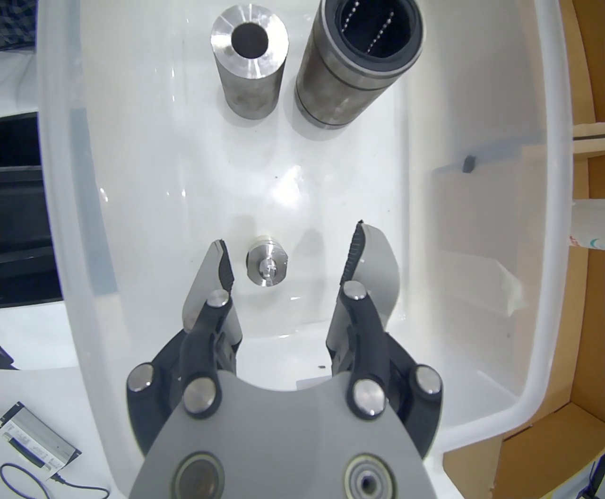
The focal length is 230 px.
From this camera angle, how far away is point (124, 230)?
0.513 feet

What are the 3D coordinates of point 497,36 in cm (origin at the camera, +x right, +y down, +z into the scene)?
(10.3, -10.1, 9.8)

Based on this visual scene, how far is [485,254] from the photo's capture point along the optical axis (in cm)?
12.2

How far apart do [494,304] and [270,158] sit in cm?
16.8

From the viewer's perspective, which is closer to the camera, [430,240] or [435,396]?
[435,396]

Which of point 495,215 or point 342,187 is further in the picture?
point 342,187

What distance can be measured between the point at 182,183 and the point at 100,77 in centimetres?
8.7

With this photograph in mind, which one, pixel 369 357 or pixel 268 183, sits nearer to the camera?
pixel 369 357

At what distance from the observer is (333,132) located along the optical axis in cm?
16.9

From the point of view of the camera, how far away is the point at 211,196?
16.2 cm

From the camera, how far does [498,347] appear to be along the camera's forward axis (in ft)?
0.378

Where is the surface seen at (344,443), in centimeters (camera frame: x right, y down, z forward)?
(1.2, 4.7, 4.9)

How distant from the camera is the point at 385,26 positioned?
0.350 feet

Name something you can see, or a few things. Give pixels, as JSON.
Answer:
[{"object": "bin", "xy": [542, 198]}]

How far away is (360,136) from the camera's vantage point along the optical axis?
0.171m

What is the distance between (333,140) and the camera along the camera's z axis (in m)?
0.169

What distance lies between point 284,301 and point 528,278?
14.9cm
